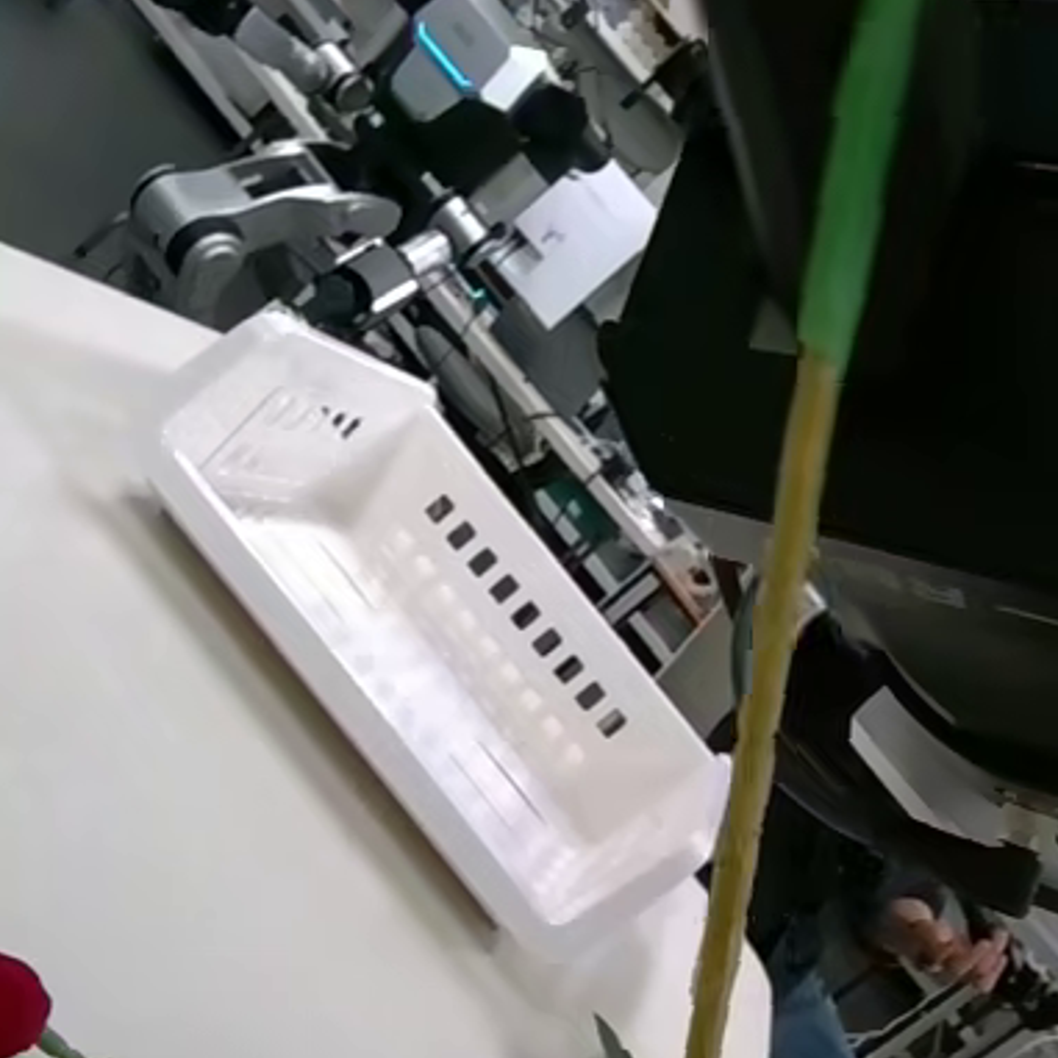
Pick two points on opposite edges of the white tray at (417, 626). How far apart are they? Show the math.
Real size ≈ 36.3 cm
Edge pixels: (210, 348), (655, 898)
Size in pixels = √((655 - 210)² + (898 - 348)²) = 707 px
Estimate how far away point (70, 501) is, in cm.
51.4
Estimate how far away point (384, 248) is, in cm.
194.4
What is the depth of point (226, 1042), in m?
0.361
